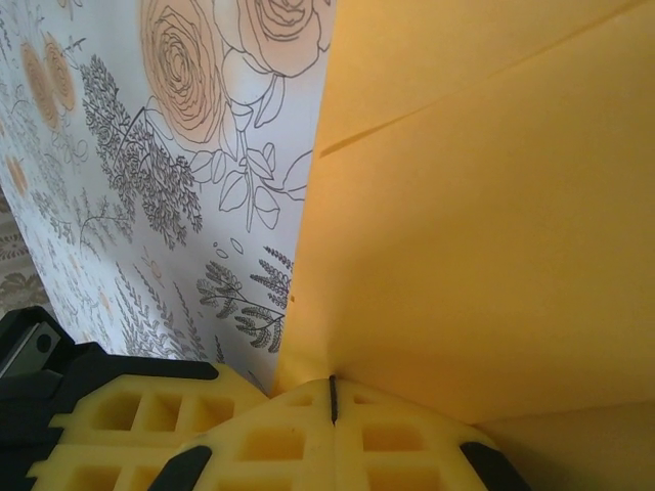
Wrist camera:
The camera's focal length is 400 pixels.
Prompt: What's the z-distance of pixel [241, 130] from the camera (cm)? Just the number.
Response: 8.7

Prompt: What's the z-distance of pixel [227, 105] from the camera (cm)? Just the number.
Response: 8.7

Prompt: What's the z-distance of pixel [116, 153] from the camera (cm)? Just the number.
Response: 14.8

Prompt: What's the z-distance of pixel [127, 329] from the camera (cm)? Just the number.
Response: 23.9

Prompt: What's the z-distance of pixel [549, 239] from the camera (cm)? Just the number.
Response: 4.8

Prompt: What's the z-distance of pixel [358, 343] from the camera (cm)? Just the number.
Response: 8.1

